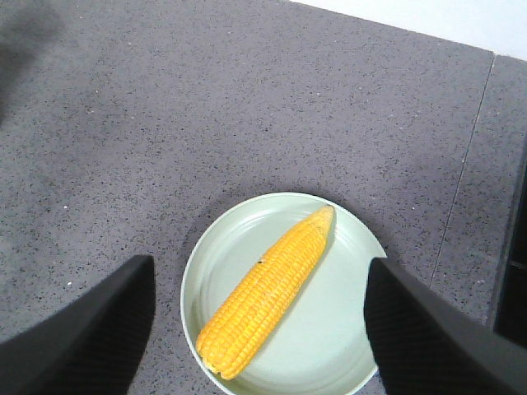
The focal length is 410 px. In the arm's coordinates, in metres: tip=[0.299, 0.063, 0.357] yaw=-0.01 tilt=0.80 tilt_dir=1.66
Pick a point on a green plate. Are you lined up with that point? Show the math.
Green plate: pixel (317, 351)
Where the gripper would land if lowered straight down: (287, 341)
Gap right in the picture ≈ 0.026 m
Gap up in the picture ≈ -0.008 m
Picture right, in the arm's axes = (cos(yaw), sin(yaw)) = (cos(-0.01), sin(-0.01)) = (1.000, -0.010)
Picture up, in the arm's axes = (-sin(yaw), cos(yaw)) = (0.010, 1.000)
Move = gap right × picture right + gap up × picture up = 0.026 × (1.000, -0.010) + (-0.008) × (0.010, 1.000) = (0.026, -0.008) m
New position = tip + move = (0.299, 0.063) + (0.026, -0.008) = (0.325, 0.055) m
Length of the move = √(0.026² + (-0.008)²) = 0.027 m
Lined up (within 0.02 m)? 0.027 ≥ 0.02, so no
